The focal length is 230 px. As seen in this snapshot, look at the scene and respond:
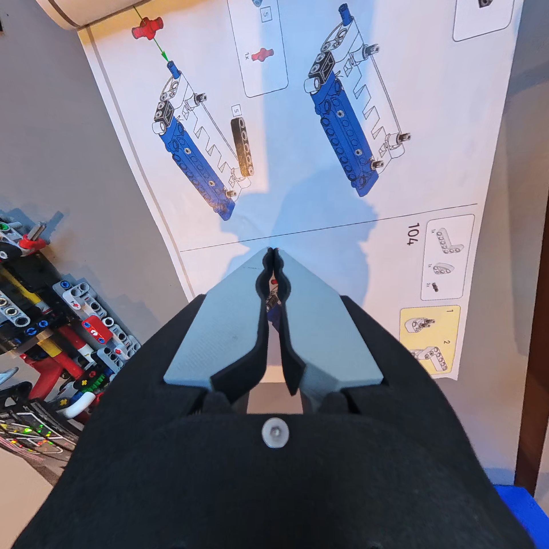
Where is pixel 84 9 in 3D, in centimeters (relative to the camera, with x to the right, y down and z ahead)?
(-8.2, -11.4, 9.9)

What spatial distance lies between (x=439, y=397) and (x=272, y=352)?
0.143m

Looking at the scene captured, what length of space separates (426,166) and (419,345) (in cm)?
12.5

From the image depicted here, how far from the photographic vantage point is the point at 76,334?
0.199 m

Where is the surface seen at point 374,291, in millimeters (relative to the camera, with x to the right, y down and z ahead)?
(69, 11, 158)

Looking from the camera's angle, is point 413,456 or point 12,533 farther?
point 12,533

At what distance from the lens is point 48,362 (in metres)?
0.193

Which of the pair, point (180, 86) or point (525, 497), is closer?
point (180, 86)

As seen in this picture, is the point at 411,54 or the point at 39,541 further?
the point at 411,54

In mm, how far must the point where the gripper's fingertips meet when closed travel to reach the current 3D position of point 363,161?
73

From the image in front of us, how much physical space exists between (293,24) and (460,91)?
8.2cm

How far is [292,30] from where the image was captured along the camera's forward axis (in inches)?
4.02

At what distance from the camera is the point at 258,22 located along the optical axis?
0.102 meters

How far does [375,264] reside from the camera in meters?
0.149

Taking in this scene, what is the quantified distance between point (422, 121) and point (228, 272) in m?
0.137

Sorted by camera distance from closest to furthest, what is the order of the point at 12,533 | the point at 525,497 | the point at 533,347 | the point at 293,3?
the point at 293,3
the point at 533,347
the point at 525,497
the point at 12,533

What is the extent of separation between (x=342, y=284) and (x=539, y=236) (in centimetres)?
11.6

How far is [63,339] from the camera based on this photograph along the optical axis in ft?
0.681

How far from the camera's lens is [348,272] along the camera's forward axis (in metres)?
0.153

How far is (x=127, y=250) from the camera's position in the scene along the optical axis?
164mm

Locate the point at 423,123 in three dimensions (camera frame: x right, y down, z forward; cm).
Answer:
(7.3, -7.4, 11.3)

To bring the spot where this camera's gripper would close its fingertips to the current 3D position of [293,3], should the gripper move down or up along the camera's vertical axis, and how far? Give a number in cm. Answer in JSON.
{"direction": "up", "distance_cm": 10.2}

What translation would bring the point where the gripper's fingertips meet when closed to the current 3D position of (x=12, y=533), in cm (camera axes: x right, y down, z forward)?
(-182.6, 181.7, 145.1)

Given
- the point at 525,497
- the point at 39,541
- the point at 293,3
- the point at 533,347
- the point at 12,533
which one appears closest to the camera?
the point at 39,541

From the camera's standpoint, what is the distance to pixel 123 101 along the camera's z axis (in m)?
0.121

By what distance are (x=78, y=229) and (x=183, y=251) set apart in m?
0.076

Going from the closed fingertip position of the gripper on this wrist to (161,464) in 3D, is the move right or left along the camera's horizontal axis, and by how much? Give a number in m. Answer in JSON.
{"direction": "left", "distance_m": 0.022}
